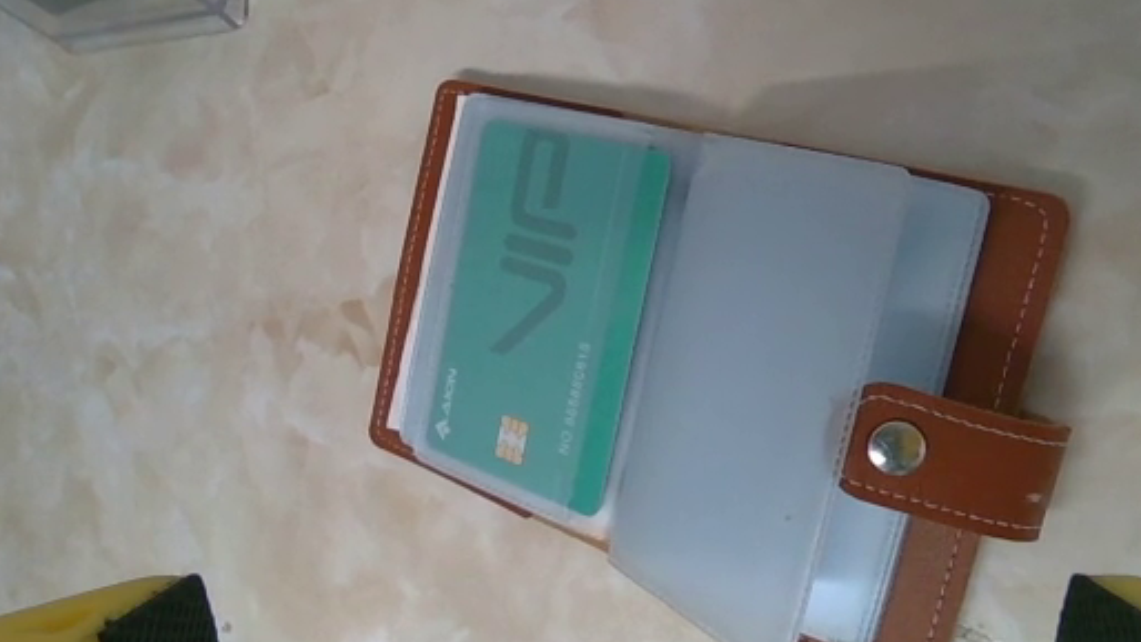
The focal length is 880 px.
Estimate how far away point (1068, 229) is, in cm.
16.4
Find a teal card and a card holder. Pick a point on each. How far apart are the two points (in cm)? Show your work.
Teal card: pixel (567, 207), depth ≈ 20.5 cm
Card holder: pixel (744, 558), depth ≈ 17.5 cm
Offset in the image plane ≈ 8.2 cm
Depth offset = 20.5 - 17.5 = 3.0 cm
Straight-line distance = sqrt(offset in the image plane^2 + depth offset^2) = sqrt(8.2^2 + 3.0^2) = 8.7 cm
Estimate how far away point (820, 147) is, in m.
0.19
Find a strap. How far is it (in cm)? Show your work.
Position in the image: (966, 467)
Edges: (850, 438), (1053, 487)
Apparent size = sqrt((1053 - 850)^2 + (487 - 438)^2) = 209 px
True size ≈ 3.6 cm
Distance from the camera = focal length * true size / apparent size = 880 * 3.6 / 209 = 15.2 cm
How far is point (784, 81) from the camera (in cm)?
19.3
